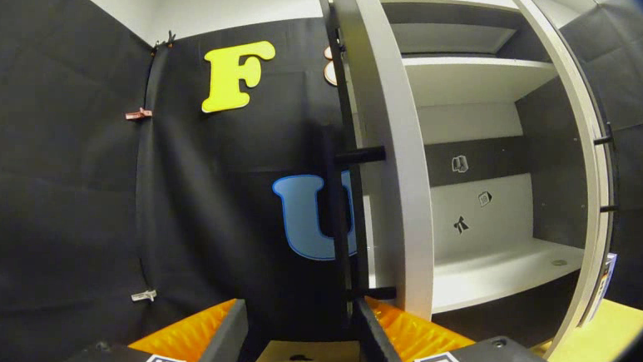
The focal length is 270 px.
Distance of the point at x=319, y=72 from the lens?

989 millimetres.

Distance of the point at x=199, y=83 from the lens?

957 millimetres.

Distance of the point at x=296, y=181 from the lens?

945 millimetres.

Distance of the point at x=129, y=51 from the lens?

730 millimetres.

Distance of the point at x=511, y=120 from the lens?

591 millimetres.

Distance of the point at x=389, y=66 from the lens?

123 millimetres.

